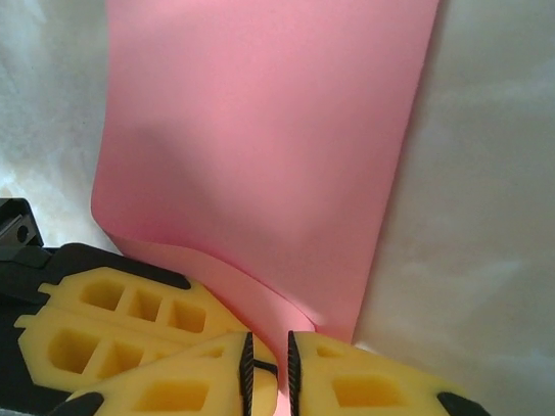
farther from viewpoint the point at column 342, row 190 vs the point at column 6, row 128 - the point at column 6, row 128
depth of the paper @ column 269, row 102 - 9.1 centimeters
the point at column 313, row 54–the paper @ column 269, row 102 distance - 1.6 centimeters
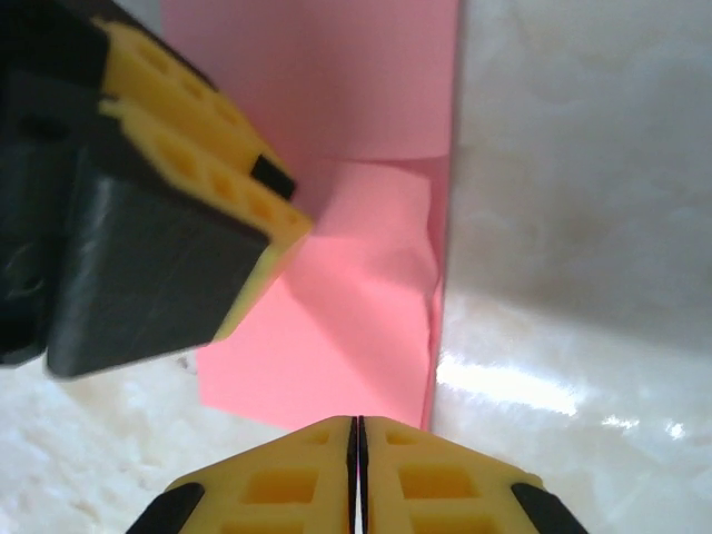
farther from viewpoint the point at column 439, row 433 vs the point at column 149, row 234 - the point at column 439, row 433
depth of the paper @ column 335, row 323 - 14.5 centimeters
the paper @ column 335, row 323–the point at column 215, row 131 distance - 6.9 centimeters
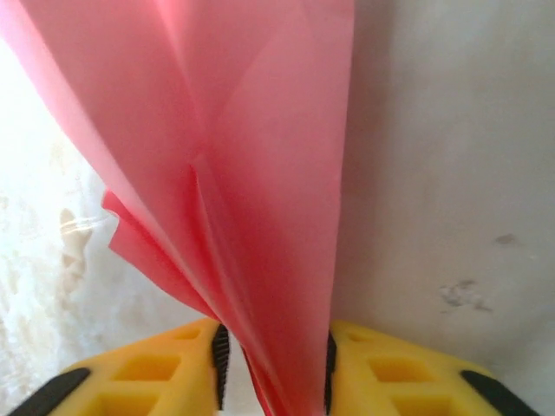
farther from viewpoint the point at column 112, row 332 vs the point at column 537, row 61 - the point at column 112, row 332
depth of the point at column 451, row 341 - 8.2 centimeters
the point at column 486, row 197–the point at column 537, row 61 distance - 2.6 centimeters
